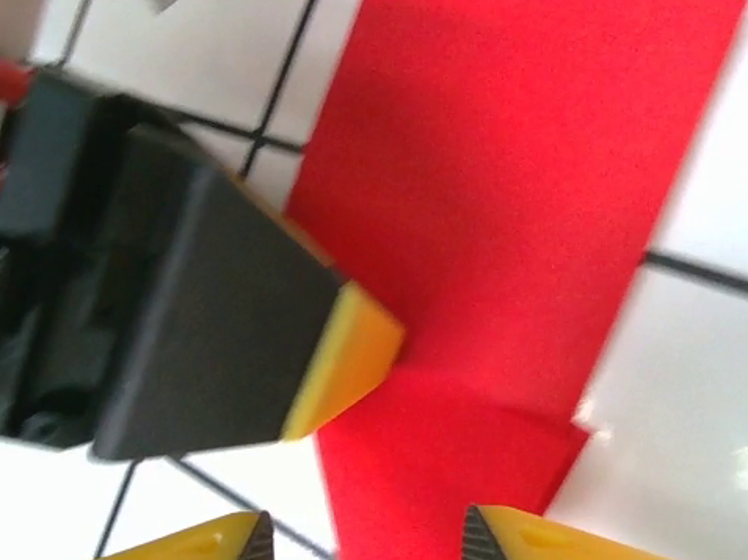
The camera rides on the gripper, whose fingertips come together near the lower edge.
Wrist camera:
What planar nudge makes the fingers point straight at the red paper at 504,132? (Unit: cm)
Move 3.5 centimetres right and 4.3 centimetres up to align with the red paper at 504,132.
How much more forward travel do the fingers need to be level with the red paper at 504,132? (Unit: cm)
Approximately 9.2 centimetres.
